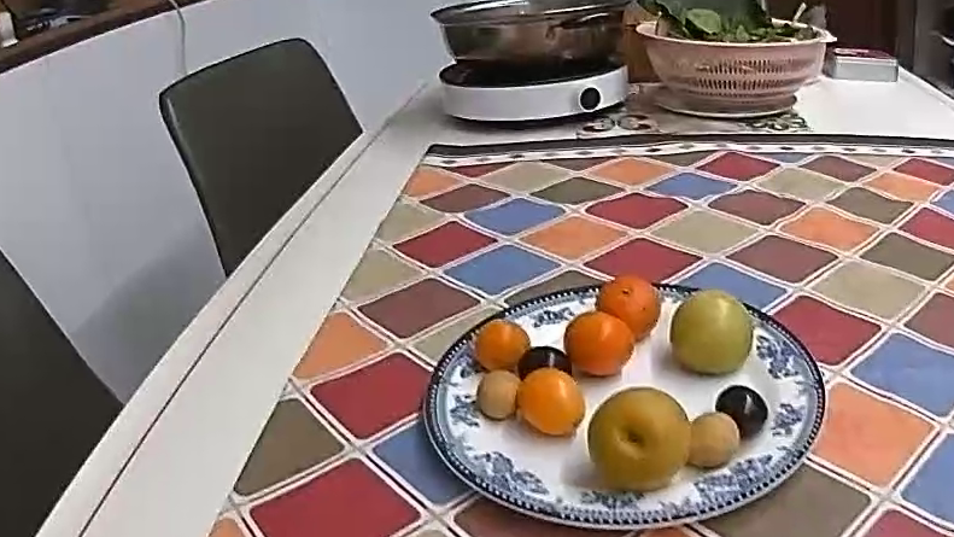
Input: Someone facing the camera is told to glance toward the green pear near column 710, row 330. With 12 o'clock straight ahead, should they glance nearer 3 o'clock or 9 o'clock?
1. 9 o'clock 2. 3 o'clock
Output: 1
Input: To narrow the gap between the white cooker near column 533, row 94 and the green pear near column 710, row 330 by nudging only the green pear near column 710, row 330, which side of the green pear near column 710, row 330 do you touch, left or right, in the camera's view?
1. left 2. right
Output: 2
